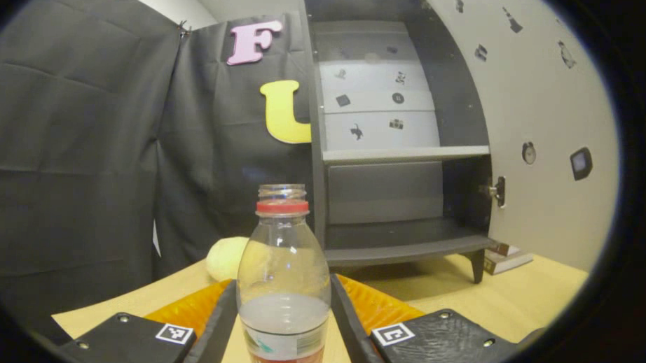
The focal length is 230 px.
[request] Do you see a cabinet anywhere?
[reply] Yes.
